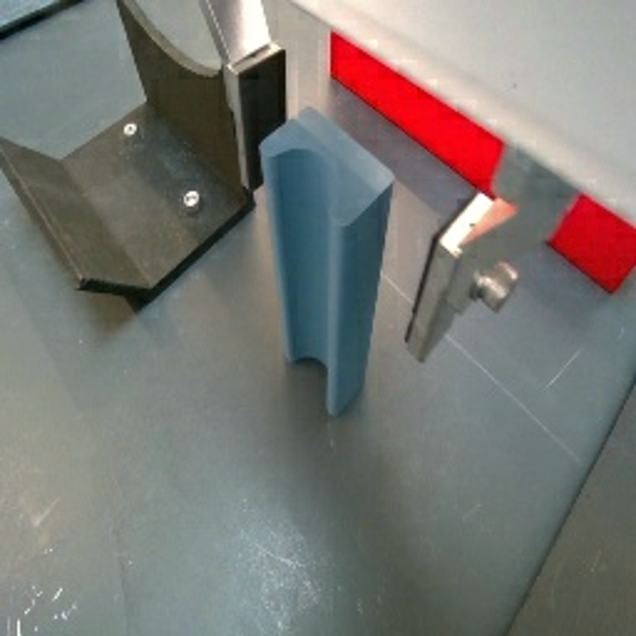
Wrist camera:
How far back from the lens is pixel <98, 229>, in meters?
0.228 m
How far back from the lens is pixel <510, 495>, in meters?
0.172 m
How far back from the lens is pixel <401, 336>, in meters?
0.209 m
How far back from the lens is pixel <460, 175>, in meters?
0.259 m
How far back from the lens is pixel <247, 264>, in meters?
0.232 m
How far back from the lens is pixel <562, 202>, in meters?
0.083 m
